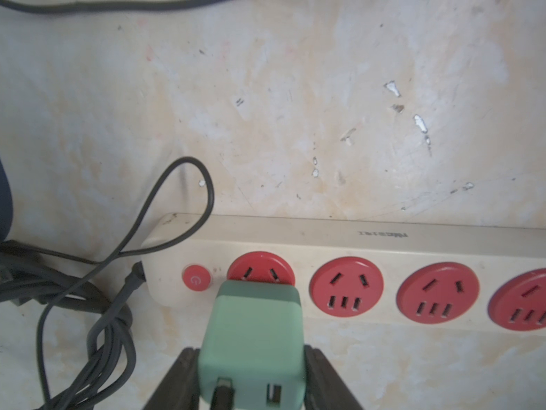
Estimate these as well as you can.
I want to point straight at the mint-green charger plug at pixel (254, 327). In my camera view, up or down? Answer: up
